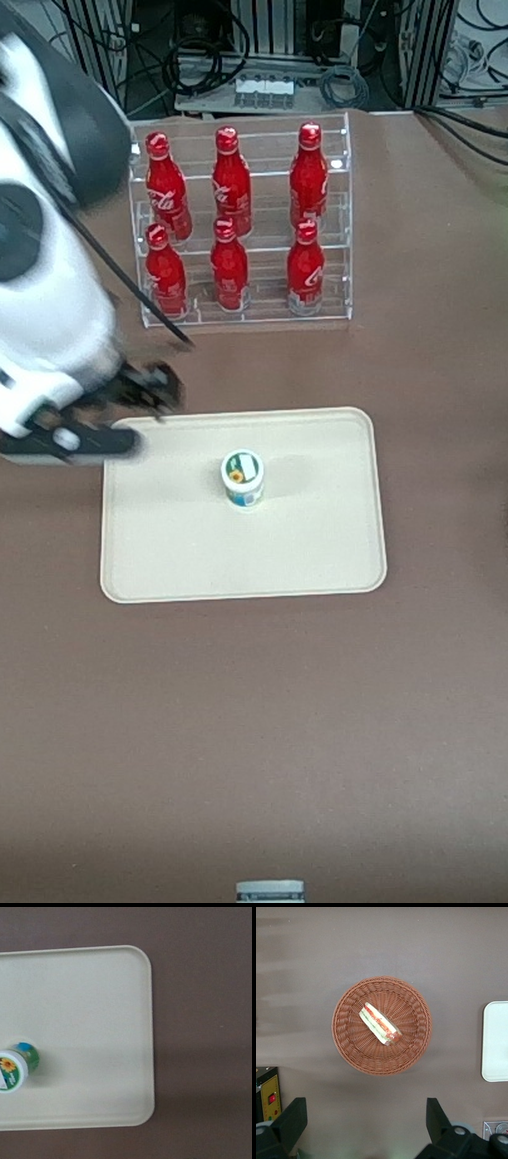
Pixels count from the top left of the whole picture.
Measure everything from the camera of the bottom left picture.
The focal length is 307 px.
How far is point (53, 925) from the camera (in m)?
0.413
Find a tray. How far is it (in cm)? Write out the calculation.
Position in the image: (85, 1001)
Opposite edges: (16, 952), (23, 1130)
Size in the image = √((23 − 16)² + (1130 − 952)²) = 178 px
Actual size ≈ 26.7 cm
Distance from the camera = focal length × actual size ÷ size in the image = 307 × 26.7 ÷ 178 = 46.0 cm
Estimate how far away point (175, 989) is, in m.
0.430
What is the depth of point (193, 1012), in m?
0.437
